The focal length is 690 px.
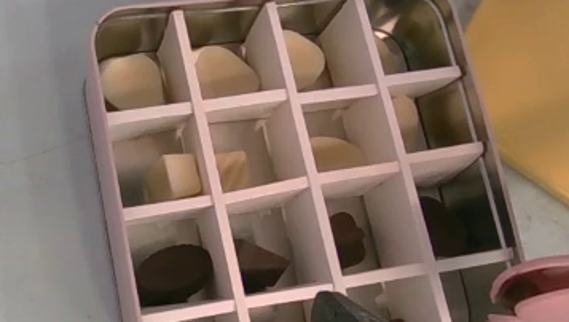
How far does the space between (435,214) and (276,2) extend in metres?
0.130

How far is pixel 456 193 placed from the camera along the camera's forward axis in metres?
0.368

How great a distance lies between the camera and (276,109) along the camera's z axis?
338mm

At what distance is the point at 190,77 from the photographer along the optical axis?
31.2 cm

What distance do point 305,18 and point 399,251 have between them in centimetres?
12.5

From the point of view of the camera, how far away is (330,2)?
0.354m

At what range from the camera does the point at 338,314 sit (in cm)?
13.2

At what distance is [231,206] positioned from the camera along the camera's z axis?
315 millimetres

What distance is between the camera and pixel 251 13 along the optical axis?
341 millimetres

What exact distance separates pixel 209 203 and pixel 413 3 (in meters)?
0.155

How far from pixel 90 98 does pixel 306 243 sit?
123 millimetres

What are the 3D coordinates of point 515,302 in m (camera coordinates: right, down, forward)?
(0.085, 0.054, 0.277)

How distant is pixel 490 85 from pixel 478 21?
0.039m

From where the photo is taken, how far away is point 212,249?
1.015 ft

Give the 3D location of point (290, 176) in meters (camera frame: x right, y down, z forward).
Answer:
(0.001, 0.008, 0.332)

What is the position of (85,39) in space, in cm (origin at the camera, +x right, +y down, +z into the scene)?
(-10.7, -6.5, 35.9)

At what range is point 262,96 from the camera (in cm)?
32.1
